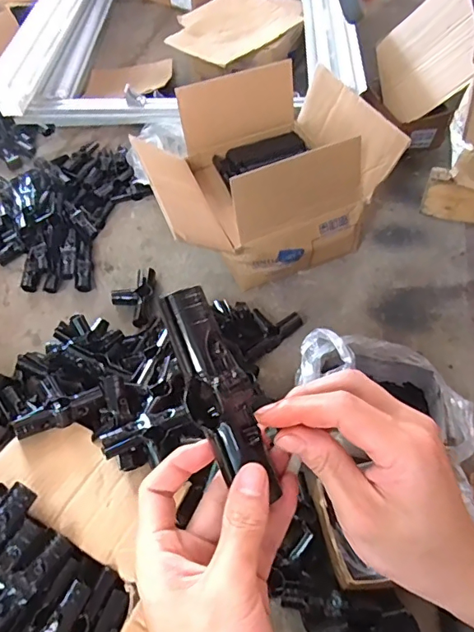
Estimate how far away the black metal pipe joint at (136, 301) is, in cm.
98.4
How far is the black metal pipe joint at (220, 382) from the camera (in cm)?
27.5
